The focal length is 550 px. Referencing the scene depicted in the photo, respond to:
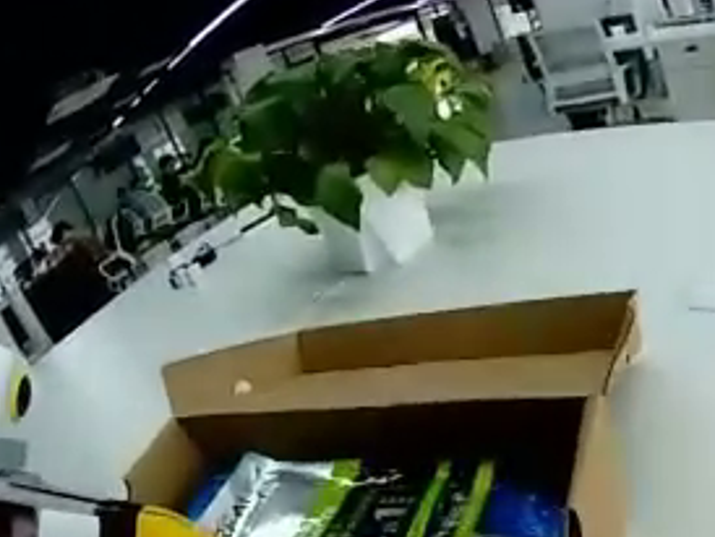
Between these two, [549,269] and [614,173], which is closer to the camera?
[549,269]

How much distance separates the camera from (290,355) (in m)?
0.49

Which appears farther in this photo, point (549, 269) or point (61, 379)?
point (61, 379)

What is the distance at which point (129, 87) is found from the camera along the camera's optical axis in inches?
239.36

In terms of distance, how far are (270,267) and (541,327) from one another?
0.69 metres

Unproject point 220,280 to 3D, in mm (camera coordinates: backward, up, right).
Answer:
(-1083, -15, -274)

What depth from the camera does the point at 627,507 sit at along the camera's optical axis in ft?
0.78

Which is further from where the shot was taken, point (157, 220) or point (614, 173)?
point (157, 220)

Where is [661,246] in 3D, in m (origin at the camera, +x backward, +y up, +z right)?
(-0.471, 0.032, 0.286)

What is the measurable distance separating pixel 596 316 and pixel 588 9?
17.684ft

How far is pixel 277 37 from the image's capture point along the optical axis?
6.32 meters

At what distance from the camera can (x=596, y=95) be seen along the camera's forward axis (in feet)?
9.50

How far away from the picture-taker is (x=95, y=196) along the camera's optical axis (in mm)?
5982

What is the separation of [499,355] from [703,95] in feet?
9.49

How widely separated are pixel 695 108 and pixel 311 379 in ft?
9.69

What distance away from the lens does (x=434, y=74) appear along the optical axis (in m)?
0.63

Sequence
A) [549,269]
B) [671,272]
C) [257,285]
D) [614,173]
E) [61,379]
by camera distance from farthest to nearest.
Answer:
[61,379] → [257,285] → [614,173] → [549,269] → [671,272]

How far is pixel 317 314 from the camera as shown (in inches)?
26.73

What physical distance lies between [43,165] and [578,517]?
6887mm

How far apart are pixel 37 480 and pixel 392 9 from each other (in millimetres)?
6544

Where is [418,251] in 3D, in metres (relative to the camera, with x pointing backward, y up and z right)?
(-0.721, 0.023, 0.079)

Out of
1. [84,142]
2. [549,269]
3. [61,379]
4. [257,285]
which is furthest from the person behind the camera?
[84,142]

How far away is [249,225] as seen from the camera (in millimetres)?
1484
